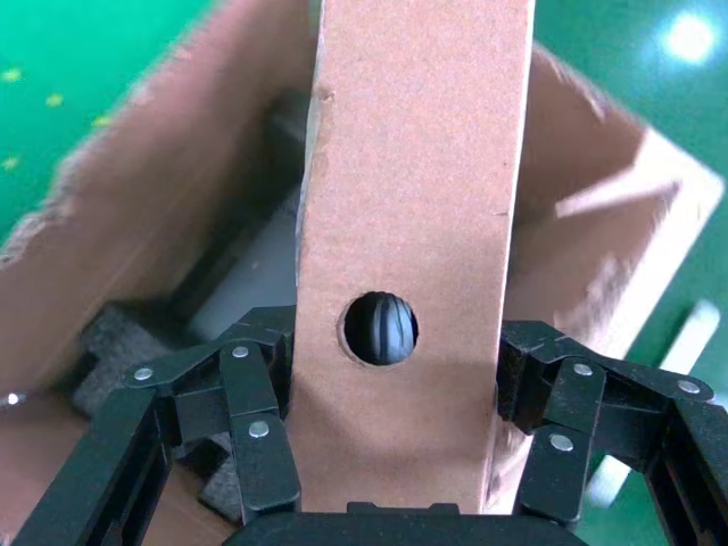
How far from the camera would you say the carton @ [126, 261] is, in millimetres? Digits only.
Answer: 388
I need to know which is nearer the camera, pixel [200, 110] or pixel [565, 22].
Answer: pixel [200, 110]
How far back from the lens is pixel [21, 115], in millimetres? Digits only.
Answer: 465
In this picture, how far from the camera is pixel [349, 493], in millimetres? Digits only.
Answer: 122
So is pixel [193, 233] further from the camera than 200 mm, would you say?
Answer: Yes.
How far is pixel [485, 348] from me, looking through this camera, in millimetres? Digits only.
Answer: 121
Give me the direct distance from pixel [21, 115] to the carton @ [126, 261]. In millimetres, please. Digits only.
Answer: 215
